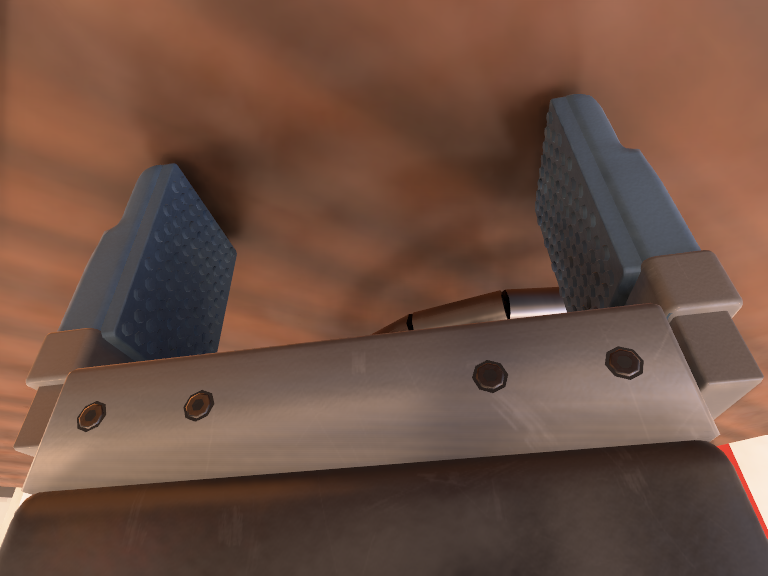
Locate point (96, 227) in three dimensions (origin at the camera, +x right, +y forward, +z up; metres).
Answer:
(-0.091, 0.144, 0.019)

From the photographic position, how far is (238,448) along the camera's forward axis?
0.208ft

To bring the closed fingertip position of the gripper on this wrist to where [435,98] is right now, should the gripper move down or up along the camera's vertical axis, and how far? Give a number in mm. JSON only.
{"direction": "up", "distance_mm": 18}

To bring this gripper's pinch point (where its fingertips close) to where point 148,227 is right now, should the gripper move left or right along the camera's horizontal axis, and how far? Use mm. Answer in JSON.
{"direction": "left", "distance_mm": 50}

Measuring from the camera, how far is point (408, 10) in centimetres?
9.4

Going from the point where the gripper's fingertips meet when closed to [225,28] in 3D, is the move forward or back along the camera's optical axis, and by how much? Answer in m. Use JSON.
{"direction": "back", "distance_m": 0.033}

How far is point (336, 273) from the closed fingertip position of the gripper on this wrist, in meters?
0.05

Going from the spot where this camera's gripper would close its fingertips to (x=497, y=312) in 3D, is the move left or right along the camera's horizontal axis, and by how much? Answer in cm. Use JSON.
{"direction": "right", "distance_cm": 3.9}

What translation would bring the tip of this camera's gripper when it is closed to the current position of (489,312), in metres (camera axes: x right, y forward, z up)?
(0.037, 0.011, -0.036)

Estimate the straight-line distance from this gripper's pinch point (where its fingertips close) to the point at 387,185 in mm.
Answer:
9

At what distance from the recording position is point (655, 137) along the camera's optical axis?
124mm

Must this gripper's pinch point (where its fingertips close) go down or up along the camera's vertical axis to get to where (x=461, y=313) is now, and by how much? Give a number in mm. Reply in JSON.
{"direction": "down", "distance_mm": 36}

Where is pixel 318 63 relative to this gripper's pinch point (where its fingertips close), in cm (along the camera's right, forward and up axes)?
(-1.0, -2.5, 2.2)

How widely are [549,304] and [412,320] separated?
43 mm

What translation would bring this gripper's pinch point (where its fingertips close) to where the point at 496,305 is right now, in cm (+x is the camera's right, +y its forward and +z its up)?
(3.9, 1.1, -3.4)

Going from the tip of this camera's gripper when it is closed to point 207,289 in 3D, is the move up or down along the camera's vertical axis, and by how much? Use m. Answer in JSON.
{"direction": "down", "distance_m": 0.029}

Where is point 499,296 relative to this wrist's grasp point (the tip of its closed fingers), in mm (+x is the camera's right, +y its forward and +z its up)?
(40, 12, -31)

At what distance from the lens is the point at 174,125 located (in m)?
0.12
